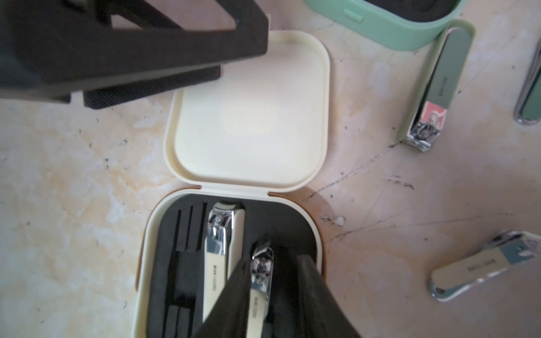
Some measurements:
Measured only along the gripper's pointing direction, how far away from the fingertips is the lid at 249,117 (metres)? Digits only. 0.074
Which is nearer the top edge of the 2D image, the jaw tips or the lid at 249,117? the lid at 249,117
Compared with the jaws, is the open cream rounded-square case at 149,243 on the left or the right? left
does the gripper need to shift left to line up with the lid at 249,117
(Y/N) Y
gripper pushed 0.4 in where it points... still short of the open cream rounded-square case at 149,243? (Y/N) Y
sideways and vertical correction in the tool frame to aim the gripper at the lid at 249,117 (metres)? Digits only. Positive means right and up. -0.016, 0.057
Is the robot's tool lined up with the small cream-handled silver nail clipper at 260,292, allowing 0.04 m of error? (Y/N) Y
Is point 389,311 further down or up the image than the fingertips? down
